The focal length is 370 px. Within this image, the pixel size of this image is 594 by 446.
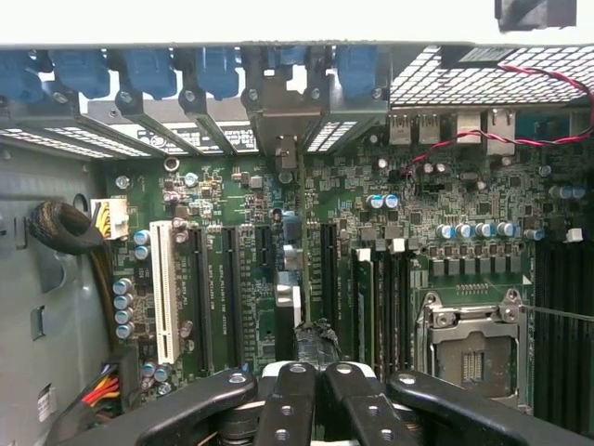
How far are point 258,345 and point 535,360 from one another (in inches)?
7.35

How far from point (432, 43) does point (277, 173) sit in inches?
6.04

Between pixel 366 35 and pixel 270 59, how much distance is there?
0.043 metres

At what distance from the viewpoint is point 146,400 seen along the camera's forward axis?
0.231 metres

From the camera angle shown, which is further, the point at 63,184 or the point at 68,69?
the point at 63,184

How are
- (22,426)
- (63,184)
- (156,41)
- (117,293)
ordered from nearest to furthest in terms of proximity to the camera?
(156,41) < (22,426) < (63,184) < (117,293)

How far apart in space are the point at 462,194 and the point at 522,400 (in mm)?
146

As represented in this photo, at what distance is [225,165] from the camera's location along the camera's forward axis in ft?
0.741

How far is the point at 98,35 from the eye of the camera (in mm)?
77

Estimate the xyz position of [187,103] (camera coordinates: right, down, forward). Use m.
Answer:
(-0.035, -0.040, 0.118)

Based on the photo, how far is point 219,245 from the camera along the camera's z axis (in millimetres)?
229

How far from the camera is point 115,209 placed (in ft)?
0.685

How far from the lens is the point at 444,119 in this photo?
0.214m

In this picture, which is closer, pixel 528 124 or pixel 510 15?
pixel 510 15

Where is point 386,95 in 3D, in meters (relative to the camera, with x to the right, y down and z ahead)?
(0.030, -0.044, 0.121)

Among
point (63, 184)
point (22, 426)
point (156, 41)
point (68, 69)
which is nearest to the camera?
point (156, 41)

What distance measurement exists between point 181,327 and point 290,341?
0.290 feet

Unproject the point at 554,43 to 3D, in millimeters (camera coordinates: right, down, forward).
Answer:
(60, -42, 83)

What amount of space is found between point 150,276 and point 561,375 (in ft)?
0.916

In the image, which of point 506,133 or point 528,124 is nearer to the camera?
point 506,133

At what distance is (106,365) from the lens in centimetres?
20.7

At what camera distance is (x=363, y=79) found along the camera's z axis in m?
0.110

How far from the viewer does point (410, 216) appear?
23.4 centimetres
